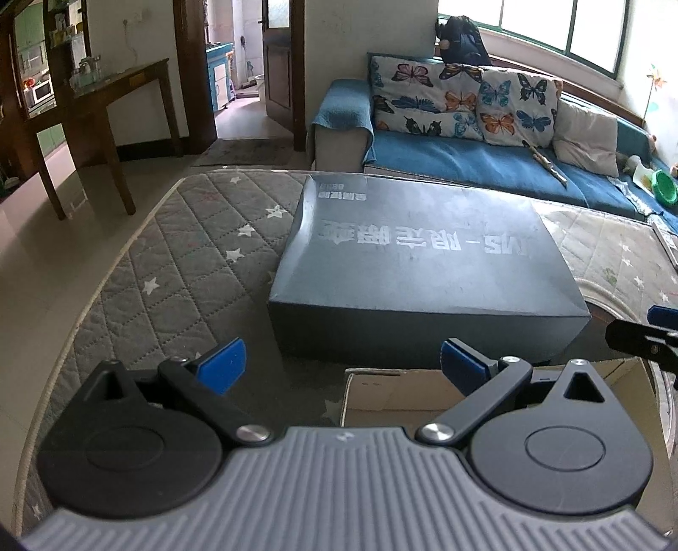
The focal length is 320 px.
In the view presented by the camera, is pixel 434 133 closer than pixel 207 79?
Yes

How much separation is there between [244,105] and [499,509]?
3538 mm

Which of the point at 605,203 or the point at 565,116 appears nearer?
the point at 605,203

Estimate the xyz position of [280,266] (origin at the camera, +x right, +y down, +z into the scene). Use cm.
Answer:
(-5.1, 0.2, 24.6)

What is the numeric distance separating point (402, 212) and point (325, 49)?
1.76m

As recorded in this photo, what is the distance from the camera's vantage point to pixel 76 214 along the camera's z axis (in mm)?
1569

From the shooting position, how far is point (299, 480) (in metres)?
0.05

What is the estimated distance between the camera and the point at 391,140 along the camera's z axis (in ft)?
4.48

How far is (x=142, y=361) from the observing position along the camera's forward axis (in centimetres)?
24.9

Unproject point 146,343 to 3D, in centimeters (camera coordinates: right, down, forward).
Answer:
(-19.9, 7.9, 26.3)

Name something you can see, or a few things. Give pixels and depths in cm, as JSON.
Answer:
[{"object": "wooden table", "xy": [102, 104], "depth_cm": 110.5}, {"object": "large dark grey flat box", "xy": [423, 262], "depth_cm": 25.8}, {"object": "cardboard box", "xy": [394, 392], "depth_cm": 20.5}, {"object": "blue sofa", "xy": [487, 161], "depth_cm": 129.8}, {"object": "quilted star-pattern mat", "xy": [190, 254], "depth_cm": 35.6}]

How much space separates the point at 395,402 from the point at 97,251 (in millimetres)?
1779

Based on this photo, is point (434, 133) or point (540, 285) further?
point (434, 133)

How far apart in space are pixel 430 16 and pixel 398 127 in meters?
0.80

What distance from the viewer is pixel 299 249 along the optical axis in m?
0.26

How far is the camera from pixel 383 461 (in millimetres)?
51

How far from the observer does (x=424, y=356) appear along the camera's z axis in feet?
0.83

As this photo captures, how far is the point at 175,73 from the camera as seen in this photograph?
1.62m
